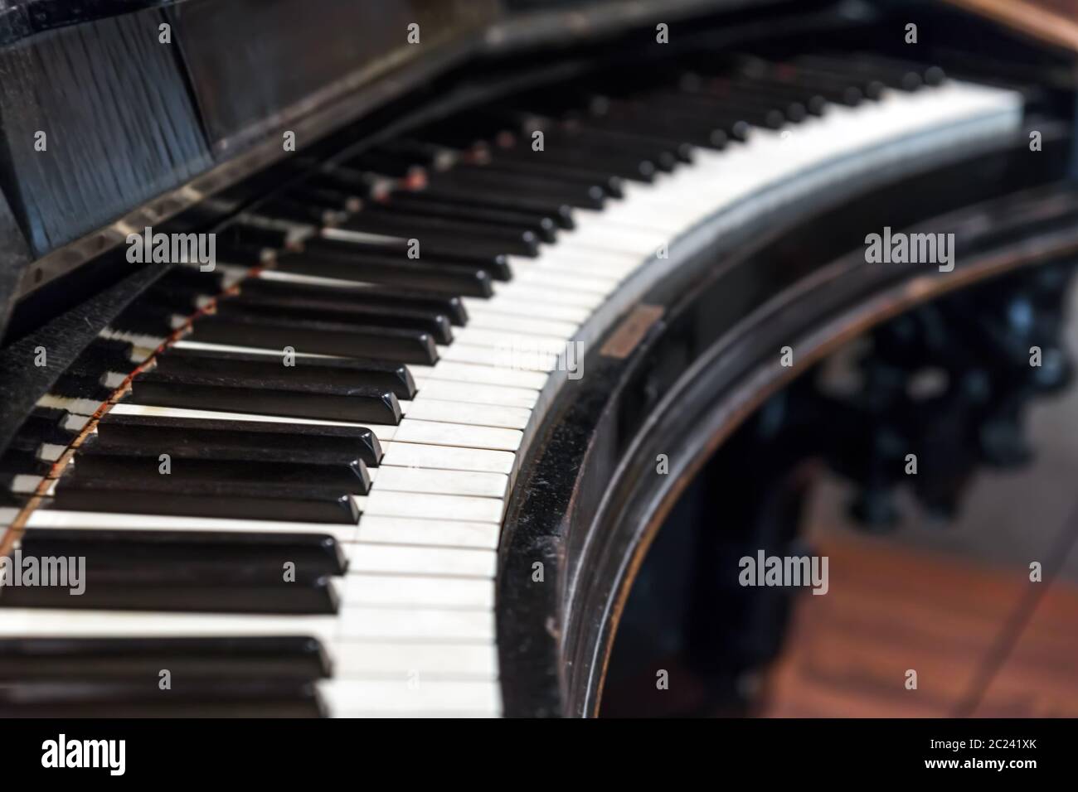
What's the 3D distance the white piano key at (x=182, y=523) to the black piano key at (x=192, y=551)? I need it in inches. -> 0.8in
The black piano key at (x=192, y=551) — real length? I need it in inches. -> 3.5in
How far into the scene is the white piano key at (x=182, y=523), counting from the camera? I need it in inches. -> 20.5in
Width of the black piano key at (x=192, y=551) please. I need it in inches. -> 0.4in
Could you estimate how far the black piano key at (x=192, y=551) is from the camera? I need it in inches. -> 19.7in
